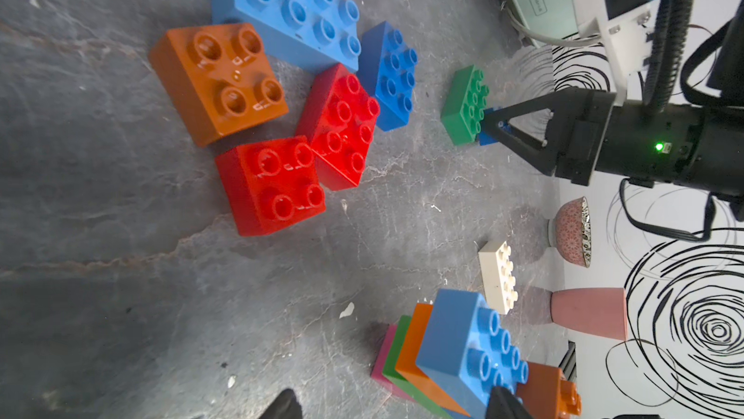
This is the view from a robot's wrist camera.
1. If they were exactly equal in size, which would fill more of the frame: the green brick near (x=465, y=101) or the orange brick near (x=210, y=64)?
the orange brick
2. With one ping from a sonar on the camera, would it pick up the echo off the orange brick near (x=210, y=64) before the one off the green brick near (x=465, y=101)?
yes
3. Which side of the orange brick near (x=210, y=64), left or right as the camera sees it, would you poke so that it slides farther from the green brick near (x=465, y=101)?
right
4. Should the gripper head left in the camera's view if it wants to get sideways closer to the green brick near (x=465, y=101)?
no
